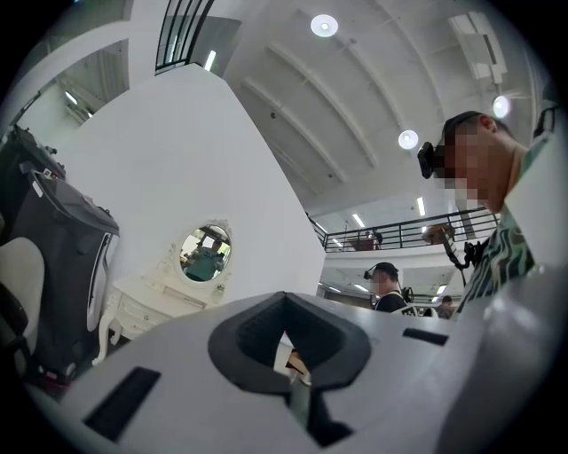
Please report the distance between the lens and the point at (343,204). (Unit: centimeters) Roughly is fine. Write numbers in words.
five hundred thirty-six centimetres
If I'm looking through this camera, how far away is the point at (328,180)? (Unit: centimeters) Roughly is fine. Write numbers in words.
five hundred sixty-two centimetres
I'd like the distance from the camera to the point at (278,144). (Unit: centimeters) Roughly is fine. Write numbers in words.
four hundred eighty-nine centimetres
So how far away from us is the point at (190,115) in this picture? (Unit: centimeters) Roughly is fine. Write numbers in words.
one hundred twenty centimetres
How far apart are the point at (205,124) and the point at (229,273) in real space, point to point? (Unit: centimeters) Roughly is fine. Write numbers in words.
one hundred eighty-four centimetres
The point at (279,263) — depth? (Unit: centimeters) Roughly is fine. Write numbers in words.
one hundred sixty-eight centimetres
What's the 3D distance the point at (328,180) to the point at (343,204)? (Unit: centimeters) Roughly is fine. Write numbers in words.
one hundred twenty-seven centimetres
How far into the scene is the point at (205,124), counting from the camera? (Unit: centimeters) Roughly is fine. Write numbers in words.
one hundred thirty-two centimetres
